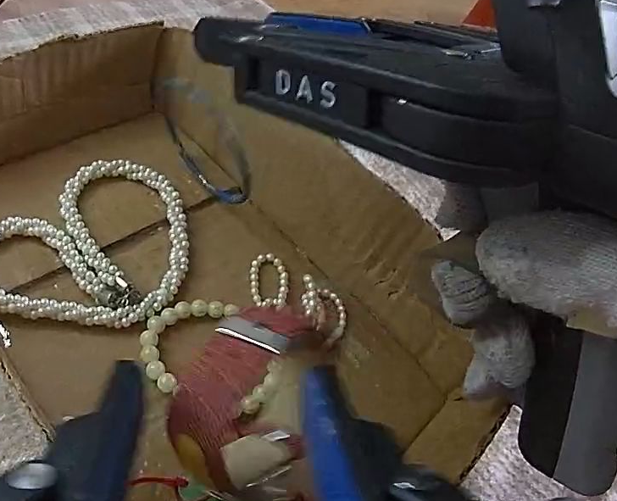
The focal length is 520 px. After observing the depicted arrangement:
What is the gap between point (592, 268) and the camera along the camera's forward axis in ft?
0.337

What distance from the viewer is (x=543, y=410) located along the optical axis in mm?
152

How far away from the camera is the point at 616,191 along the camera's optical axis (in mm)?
95

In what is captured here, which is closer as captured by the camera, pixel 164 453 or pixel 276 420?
pixel 276 420

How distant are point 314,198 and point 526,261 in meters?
0.164

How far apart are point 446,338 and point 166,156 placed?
180 mm

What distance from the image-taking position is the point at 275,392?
13.6cm

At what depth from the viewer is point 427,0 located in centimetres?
171.4

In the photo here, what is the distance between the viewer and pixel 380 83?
0.339 ft

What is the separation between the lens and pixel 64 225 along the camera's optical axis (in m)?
0.233

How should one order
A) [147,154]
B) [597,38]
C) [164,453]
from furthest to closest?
1. [147,154]
2. [164,453]
3. [597,38]

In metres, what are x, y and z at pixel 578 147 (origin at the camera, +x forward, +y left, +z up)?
(0.098, -0.057, 0.021)

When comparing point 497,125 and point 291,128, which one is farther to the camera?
point 291,128

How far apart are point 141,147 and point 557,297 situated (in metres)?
0.241

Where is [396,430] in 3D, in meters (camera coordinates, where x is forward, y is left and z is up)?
(0.229, -0.042, -0.082)

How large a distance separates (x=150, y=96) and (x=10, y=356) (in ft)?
0.597

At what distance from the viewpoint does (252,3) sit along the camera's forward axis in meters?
0.450

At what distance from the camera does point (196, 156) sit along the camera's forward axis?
29.4cm

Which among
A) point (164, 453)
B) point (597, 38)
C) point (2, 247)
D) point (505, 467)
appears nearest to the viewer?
point (597, 38)

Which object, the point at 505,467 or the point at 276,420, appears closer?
the point at 276,420

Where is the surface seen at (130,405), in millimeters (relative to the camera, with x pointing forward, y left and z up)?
(96, 35, -31)

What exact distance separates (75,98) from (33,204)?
0.220 feet

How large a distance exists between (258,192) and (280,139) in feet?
0.113
